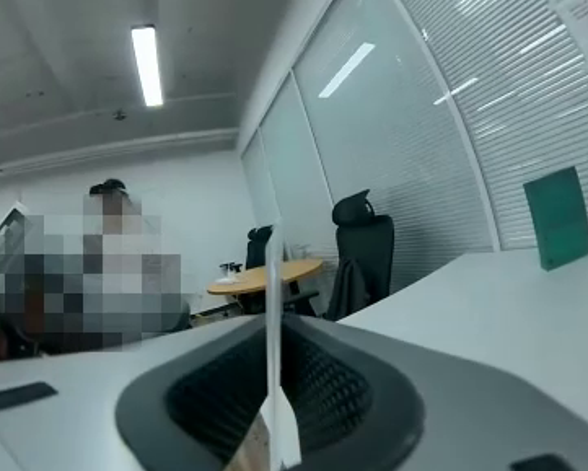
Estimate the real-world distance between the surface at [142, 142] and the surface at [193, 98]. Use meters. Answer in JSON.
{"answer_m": 1.011}
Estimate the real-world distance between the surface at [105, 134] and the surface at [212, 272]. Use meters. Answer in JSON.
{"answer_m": 2.869}
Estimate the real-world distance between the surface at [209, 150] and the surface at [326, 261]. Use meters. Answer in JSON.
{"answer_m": 2.963}
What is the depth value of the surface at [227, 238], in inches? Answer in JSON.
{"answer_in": 157.7}
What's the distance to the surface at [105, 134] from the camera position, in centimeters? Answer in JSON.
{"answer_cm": 309.9}
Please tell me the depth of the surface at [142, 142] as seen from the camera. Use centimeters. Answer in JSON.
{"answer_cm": 309.6}
